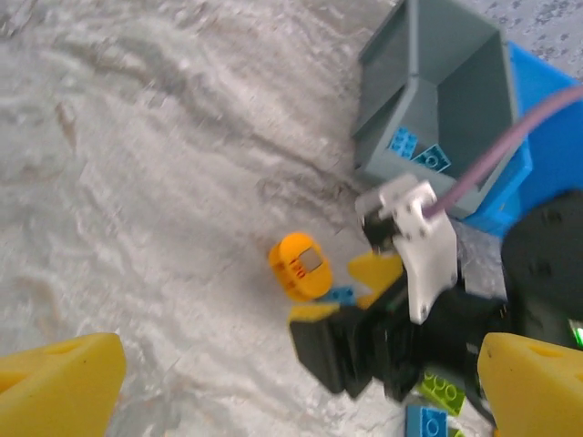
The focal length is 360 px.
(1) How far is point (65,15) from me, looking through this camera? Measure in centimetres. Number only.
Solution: 35.4
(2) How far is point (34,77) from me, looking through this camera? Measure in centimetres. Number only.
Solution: 32.1
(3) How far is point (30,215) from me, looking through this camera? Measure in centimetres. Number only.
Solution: 28.3
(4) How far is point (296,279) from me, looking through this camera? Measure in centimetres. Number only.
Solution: 31.8
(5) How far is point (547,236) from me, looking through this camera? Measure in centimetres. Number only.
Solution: 13.3
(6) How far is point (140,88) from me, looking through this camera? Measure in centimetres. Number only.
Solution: 35.9
